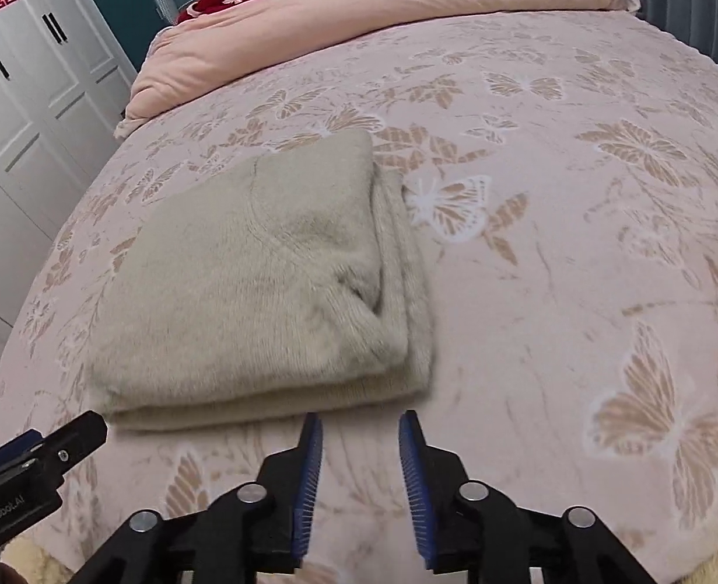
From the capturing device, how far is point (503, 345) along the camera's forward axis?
20.7 centimetres

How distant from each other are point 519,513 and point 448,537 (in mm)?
17

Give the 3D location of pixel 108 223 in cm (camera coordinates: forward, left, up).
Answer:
(49.7, 41.8, 12.8)

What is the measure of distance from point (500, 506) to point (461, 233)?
230 mm

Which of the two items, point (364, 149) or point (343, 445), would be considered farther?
point (364, 149)

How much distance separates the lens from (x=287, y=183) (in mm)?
266

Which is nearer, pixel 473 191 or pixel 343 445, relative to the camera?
pixel 343 445

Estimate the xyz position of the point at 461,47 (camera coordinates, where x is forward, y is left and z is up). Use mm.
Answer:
(568, -195, 483)

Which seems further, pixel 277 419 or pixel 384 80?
pixel 384 80

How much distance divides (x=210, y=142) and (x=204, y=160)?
0.067m

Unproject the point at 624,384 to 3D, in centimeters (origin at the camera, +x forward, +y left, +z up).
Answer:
(16.8, -15.9, -5.0)

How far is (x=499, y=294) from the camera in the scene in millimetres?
230

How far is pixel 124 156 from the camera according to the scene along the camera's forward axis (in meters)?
0.720

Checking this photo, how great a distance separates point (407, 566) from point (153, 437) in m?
0.207

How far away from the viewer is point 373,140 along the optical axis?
393 millimetres

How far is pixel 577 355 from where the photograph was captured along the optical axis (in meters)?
0.189

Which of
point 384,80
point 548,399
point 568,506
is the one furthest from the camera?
point 384,80

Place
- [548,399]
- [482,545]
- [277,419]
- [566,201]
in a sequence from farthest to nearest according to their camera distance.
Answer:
1. [566,201]
2. [277,419]
3. [548,399]
4. [482,545]

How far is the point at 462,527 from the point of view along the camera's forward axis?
2.58 inches

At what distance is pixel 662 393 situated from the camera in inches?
6.12

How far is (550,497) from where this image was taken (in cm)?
14.7

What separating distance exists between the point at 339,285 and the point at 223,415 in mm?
115

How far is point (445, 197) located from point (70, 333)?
46.5cm
